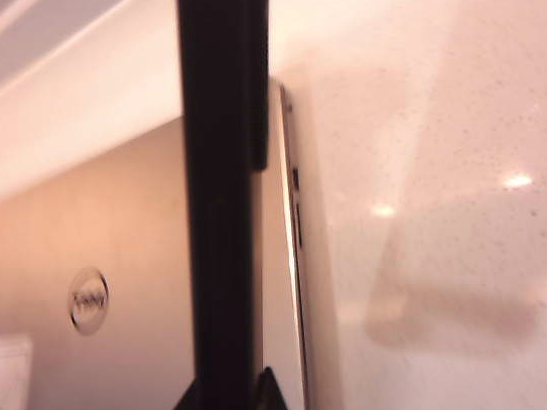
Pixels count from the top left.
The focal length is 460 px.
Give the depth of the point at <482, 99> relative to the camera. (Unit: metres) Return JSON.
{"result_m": 0.213}
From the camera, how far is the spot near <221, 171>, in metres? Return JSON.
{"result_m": 0.064}
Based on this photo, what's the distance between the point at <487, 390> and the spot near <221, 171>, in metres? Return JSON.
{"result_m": 0.175}
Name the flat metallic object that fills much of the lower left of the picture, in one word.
Laptop
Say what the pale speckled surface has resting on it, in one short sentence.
A closed laptop is resting on the pale speckled surface.
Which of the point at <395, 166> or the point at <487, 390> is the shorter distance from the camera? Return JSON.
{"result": "point at <487, 390>"}
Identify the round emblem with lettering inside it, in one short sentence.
It is the maker's logo on the lid of a laptop.
